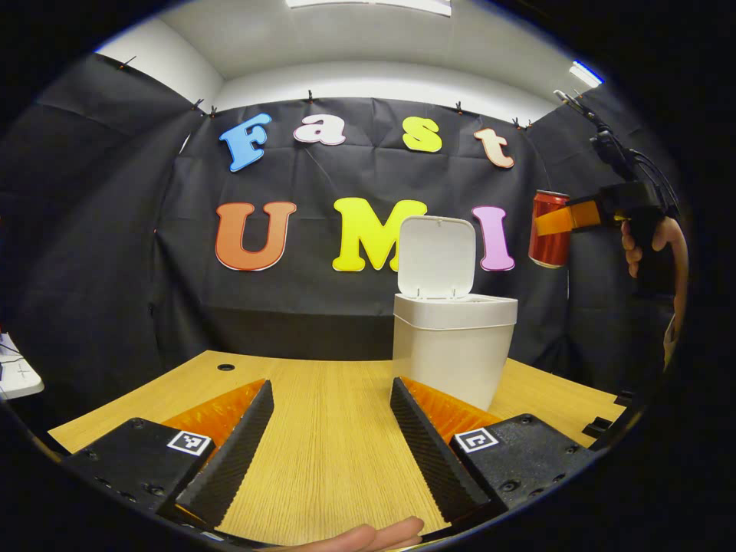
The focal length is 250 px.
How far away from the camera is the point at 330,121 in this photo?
86.4cm

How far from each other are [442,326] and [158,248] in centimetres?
95.8

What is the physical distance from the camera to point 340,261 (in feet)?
2.63

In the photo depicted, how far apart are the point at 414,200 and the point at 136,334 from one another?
1198 millimetres

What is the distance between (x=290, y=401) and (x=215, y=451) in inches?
18.71

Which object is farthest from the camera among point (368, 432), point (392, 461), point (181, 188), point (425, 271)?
point (181, 188)

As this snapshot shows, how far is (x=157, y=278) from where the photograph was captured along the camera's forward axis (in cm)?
65.5

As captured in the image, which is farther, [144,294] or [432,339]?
[144,294]

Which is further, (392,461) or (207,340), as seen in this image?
(207,340)

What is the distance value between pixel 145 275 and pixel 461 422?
39.84 inches

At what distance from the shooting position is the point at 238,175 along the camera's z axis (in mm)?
758

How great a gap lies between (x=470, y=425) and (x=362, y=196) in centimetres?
86.0

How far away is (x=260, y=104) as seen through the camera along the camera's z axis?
0.79m

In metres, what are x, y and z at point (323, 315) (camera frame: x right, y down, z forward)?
(-0.139, 0.143, 0.765)

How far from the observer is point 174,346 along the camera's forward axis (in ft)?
2.19

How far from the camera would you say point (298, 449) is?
0.28 metres

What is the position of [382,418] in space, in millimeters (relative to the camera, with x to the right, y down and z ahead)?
(37, 316, 409)

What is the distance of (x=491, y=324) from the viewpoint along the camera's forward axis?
344 millimetres

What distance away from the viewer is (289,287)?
0.76 m

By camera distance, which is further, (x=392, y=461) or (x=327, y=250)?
(x=327, y=250)

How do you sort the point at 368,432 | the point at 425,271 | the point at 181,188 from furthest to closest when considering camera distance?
the point at 181,188, the point at 425,271, the point at 368,432

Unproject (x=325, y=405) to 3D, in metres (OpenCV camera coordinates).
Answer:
(-0.082, 0.314, 0.449)

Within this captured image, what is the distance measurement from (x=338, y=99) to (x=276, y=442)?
1.40m
